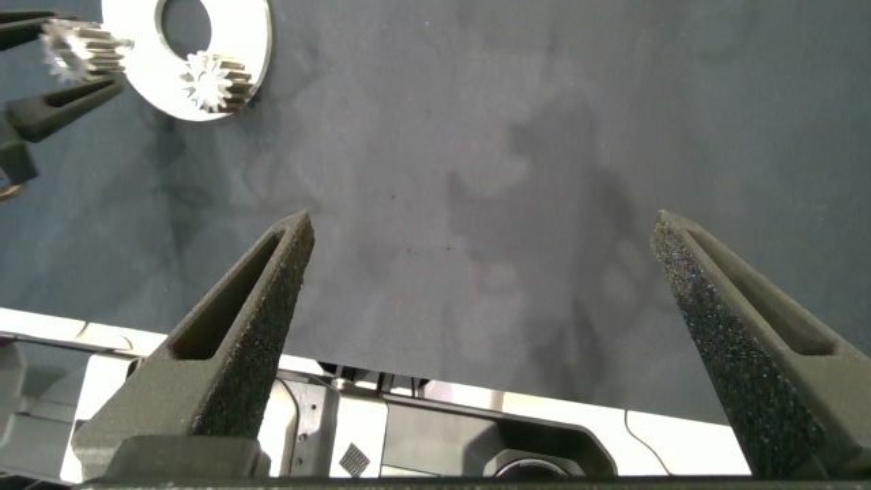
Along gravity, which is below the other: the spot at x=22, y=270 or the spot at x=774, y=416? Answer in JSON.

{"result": "spot at x=22, y=270"}

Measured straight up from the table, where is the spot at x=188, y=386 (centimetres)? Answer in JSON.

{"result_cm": 27.1}

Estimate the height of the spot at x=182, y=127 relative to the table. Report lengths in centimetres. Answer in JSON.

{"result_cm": 0.0}

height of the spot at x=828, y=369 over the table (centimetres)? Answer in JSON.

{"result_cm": 24.7}

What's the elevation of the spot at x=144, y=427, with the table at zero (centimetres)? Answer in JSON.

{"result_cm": 27.8}

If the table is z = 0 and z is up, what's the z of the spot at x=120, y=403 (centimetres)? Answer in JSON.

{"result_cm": 27.6}

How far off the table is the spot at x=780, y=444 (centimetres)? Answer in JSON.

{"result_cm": 24.9}

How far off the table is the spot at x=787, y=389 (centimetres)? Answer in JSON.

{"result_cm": 24.9}

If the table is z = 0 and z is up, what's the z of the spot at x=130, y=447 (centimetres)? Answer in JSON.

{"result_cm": 28.2}

